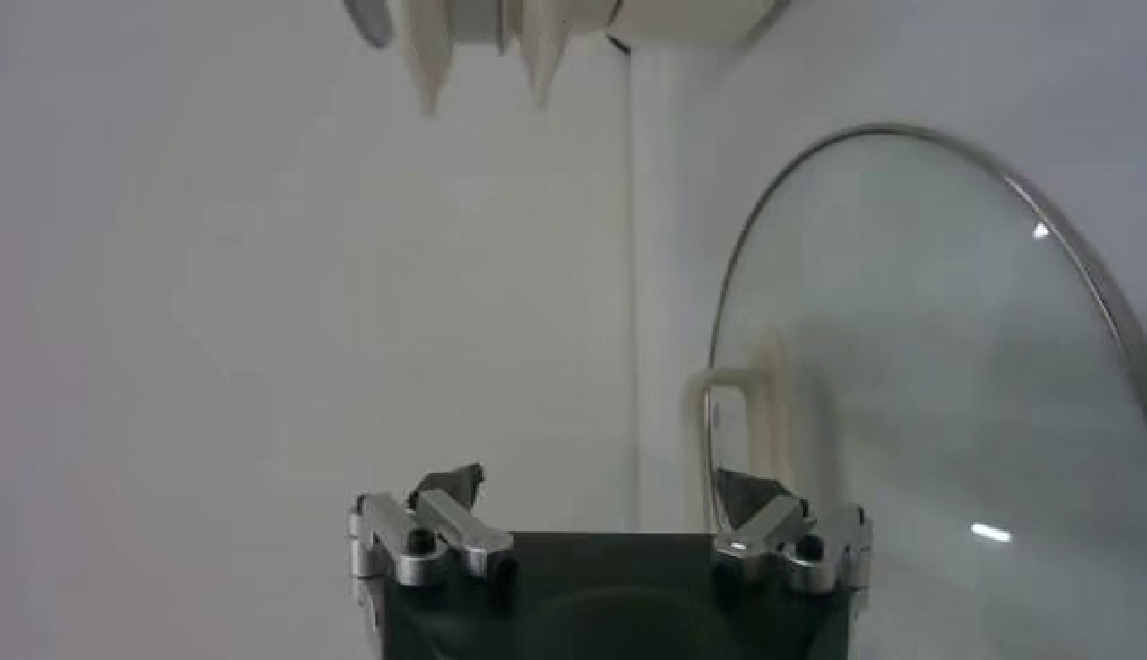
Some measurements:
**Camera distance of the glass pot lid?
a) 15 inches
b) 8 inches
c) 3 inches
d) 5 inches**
b) 8 inches

